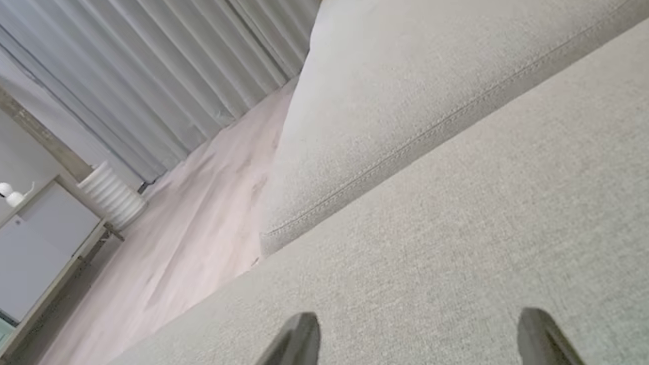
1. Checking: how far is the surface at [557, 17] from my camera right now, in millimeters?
525 mm
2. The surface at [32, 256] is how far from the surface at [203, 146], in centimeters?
161.3 cm
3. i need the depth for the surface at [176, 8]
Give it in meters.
3.729 m
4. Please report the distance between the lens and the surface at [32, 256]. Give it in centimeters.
256.7 cm
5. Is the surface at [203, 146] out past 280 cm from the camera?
yes
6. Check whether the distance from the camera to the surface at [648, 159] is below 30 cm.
yes
